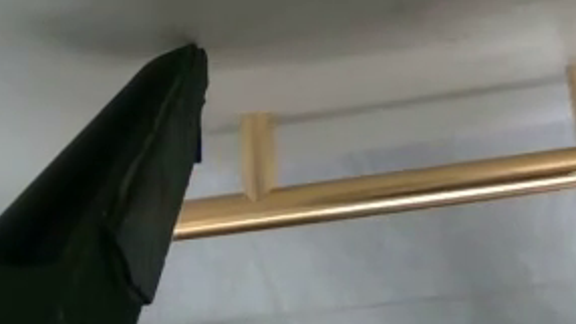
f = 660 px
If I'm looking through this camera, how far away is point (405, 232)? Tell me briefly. That's 24.7 in.
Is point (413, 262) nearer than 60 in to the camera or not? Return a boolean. true
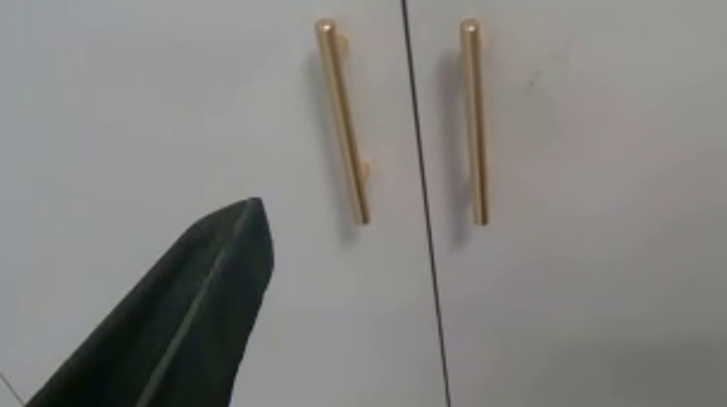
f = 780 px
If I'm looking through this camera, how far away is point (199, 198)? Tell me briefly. That's 22.2 in.
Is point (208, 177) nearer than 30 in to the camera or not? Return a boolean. true
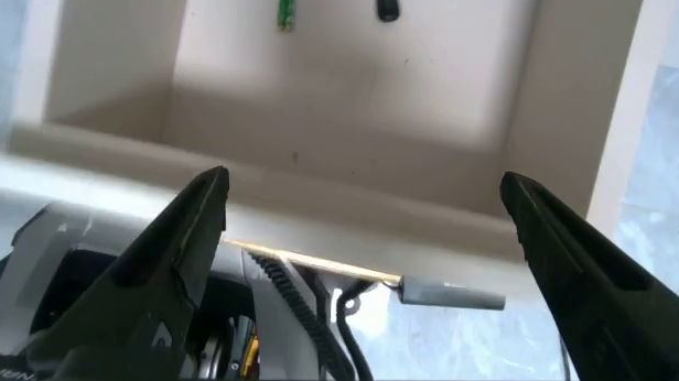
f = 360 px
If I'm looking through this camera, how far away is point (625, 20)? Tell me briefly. That's 8.8 in.
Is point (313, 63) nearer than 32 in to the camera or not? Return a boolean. true
